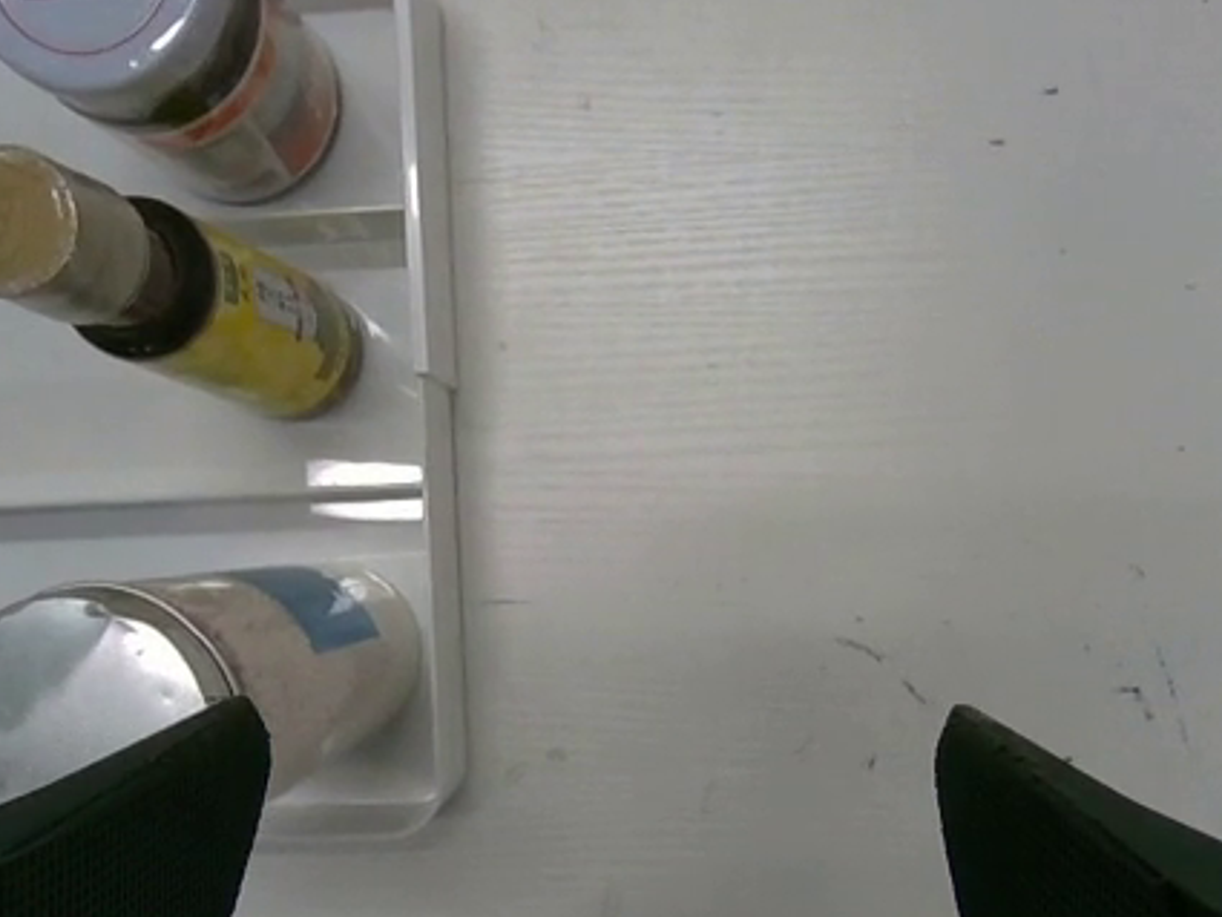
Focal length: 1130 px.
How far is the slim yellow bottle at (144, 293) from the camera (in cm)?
24.6
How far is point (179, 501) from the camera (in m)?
0.361
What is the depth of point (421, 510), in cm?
35.8
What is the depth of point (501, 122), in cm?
35.2
